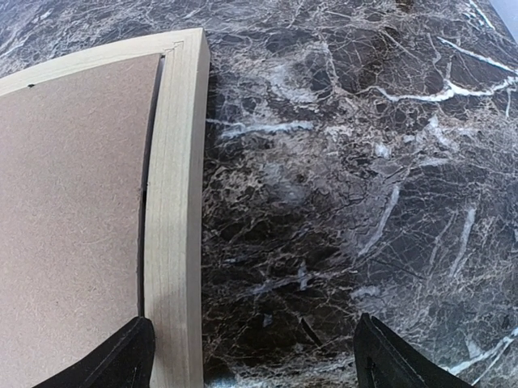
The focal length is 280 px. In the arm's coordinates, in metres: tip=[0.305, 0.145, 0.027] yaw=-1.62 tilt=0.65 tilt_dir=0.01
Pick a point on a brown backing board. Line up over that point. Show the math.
Brown backing board: at (73, 129)
Spot straight below the gripper: (255, 318)
Offset right in the image ~ -0.095 m
Offset up in the image ~ 0.090 m
Image right, in the arm's axes = (cos(yaw), sin(yaw)) = (cos(-1.62), sin(-1.62)) = (-0.049, -0.999)
Image up, in the arm's axes = (-sin(yaw), cos(yaw)) = (0.999, -0.049)
Move = offset right * image right + offset up * image up = -0.095 * (-0.049, -0.999) + 0.090 * (0.999, -0.049) = (0.095, 0.090) m
New position = tip + move = (0.305, 0.145) + (0.095, 0.090) = (0.400, 0.235) m
Distance to move = sqrt(0.095**2 + 0.090**2) = 0.131 m
Lined up to begin with (within 0.02 m)? 0.131 >= 0.02, so no
